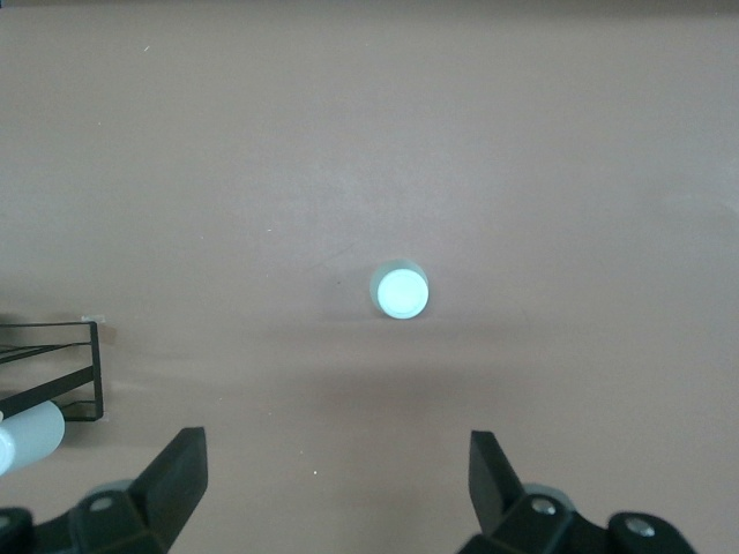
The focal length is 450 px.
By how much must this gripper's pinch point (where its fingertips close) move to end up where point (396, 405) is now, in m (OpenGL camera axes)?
(0.043, -0.107, -0.424)

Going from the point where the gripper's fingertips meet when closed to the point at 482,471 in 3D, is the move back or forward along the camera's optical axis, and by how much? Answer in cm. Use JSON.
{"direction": "back", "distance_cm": 3.3}

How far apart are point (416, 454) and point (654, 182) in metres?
0.466

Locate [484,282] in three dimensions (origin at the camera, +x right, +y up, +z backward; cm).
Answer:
(14.4, -0.4, -57.5)

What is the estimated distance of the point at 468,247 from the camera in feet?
1.876

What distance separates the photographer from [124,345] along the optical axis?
58.5 cm

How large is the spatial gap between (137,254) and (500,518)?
0.580 metres

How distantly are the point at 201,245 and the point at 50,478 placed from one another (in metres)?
0.381

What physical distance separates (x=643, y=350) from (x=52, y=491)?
812 millimetres

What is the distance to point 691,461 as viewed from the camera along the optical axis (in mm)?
589

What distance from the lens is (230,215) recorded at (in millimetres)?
571

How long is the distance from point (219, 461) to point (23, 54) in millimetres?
577

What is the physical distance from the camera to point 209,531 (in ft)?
1.975

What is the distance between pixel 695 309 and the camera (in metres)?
0.575

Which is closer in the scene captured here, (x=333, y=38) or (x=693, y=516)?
(x=333, y=38)

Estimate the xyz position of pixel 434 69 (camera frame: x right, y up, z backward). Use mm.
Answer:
(78, 261, -556)

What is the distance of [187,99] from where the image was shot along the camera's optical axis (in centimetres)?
56.1

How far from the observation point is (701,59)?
55.2 centimetres

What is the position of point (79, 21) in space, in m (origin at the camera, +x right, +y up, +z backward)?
(-0.367, 0.323, -0.555)

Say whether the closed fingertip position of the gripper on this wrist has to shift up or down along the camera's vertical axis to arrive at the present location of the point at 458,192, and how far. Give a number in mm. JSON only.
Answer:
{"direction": "up", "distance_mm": 170}

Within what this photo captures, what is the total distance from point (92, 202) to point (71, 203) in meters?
0.029

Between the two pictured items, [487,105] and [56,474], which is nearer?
[487,105]

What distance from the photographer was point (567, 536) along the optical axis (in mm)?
97

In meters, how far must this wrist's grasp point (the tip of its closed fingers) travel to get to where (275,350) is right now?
0.437
